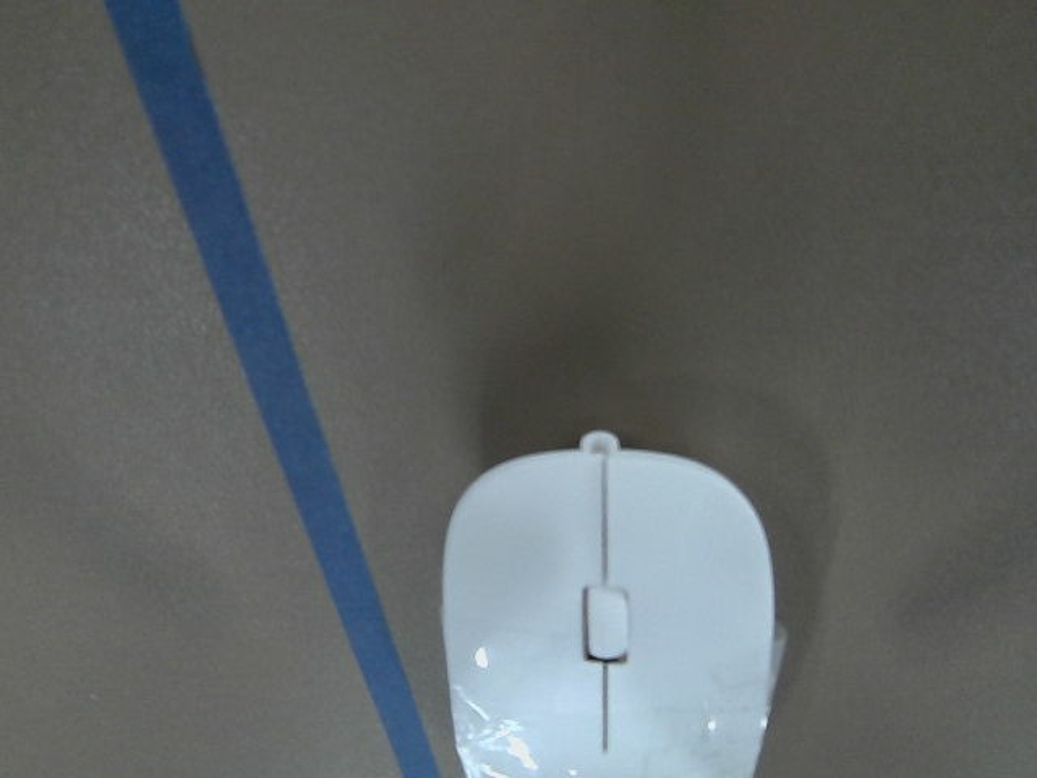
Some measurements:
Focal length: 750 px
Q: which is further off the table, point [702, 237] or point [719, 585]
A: point [719, 585]
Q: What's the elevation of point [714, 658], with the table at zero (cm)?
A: 2.4
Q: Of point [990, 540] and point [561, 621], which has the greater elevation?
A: point [561, 621]
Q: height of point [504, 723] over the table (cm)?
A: 2.5
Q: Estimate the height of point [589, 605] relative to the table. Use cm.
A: 2.1
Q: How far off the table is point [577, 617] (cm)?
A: 2.2
